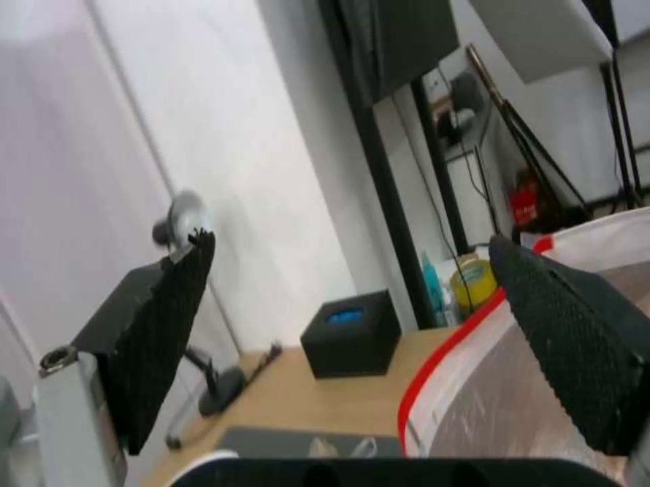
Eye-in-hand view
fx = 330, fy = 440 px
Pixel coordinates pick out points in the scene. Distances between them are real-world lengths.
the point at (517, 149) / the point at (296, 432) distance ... 221.8 centimetres
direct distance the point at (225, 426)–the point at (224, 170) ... 50.3 centimetres
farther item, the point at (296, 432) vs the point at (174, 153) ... the point at (174, 153)
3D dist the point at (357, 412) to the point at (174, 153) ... 77.3 centimetres
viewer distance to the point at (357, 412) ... 64.8 centimetres
